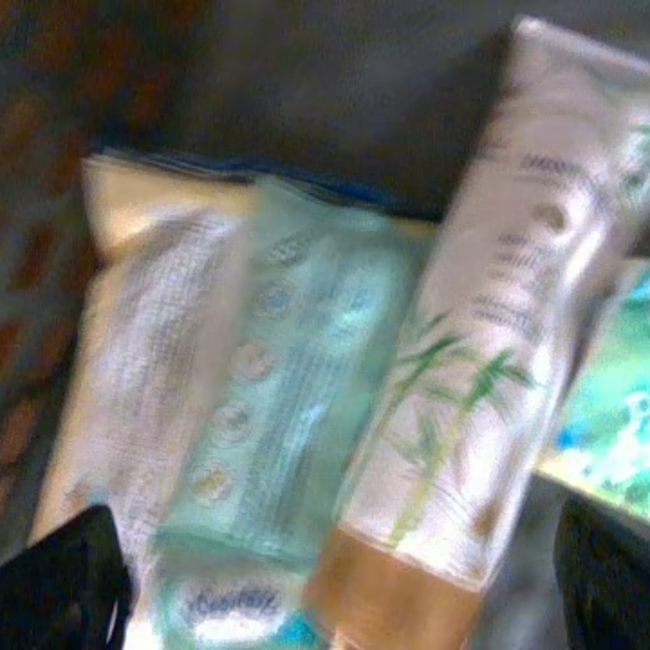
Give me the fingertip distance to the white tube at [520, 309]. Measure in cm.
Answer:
The white tube at [520, 309] is 9.6 cm away.
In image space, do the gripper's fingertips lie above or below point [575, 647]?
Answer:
In the image, the gripper's fingertips are above point [575, 647].
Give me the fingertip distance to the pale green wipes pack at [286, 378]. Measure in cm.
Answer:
The pale green wipes pack at [286, 378] is 10.3 cm away.
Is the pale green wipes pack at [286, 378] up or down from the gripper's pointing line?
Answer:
To aim directly at the pale green wipes pack at [286, 378], the end effector must shift, in its own frame, down.
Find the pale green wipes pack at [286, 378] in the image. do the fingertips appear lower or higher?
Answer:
The fingertips are lower in the image.
